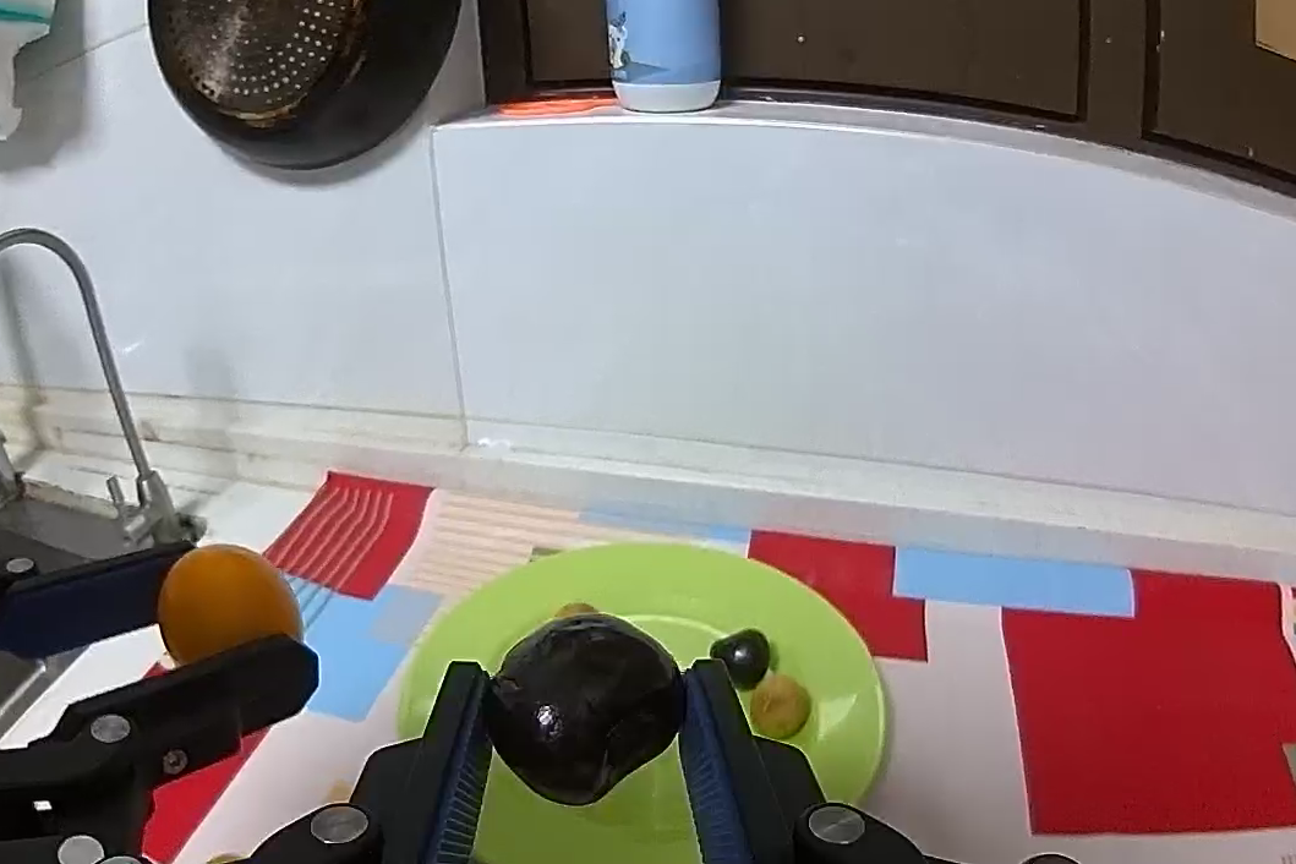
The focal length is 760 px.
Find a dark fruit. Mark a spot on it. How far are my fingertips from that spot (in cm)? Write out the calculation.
Where the fingertips would meet: pixel (591, 687), depth ≈ 12.9 cm
Dark fruit: pixel (584, 695), depth ≈ 10.9 cm
Forward = object depth - fingertip depth = 10.9 - 12.9 = -2.0 cm
Right of the fingertips ≈ -0.1 cm
Down from the fingertips ≈ -0.4 cm
Straight-line distance = √(forward² + right² + down²) = √((-2.0)² + (-0.1)² + (-0.4)²) = 2.0 cm
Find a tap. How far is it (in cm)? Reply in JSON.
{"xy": [156, 518], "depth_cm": 48.5}
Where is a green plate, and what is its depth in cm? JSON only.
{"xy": [624, 849], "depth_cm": 27.1}
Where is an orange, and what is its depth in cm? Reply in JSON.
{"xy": [223, 596], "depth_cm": 13.5}
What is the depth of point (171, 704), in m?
0.111
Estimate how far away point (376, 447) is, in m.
0.501
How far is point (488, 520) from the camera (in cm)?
46.9
